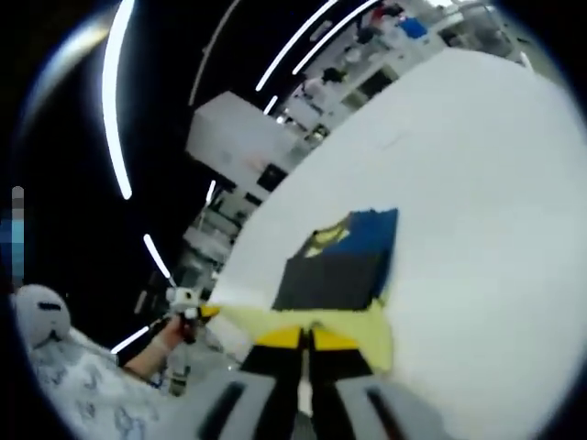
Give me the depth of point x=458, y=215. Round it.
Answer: about 19 centimetres
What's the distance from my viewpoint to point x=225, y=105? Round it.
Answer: about 263 centimetres
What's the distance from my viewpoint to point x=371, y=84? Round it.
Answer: about 222 centimetres
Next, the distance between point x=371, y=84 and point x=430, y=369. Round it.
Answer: about 345 centimetres
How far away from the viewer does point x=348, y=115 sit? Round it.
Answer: about 200 centimetres
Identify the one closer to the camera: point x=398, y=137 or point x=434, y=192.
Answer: point x=434, y=192
